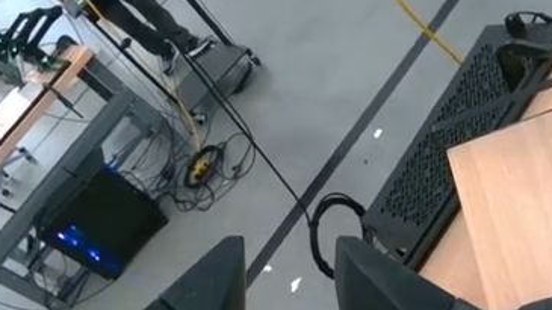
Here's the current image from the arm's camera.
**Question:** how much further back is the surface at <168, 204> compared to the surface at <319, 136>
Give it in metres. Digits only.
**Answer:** 0.40

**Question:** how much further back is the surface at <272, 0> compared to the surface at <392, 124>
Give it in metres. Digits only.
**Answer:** 1.40

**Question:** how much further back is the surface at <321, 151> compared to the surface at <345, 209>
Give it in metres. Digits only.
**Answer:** 0.45

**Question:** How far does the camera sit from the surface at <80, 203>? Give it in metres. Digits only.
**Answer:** 2.35

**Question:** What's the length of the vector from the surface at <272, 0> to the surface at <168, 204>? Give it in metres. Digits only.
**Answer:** 1.66

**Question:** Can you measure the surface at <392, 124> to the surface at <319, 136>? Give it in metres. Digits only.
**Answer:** 0.36

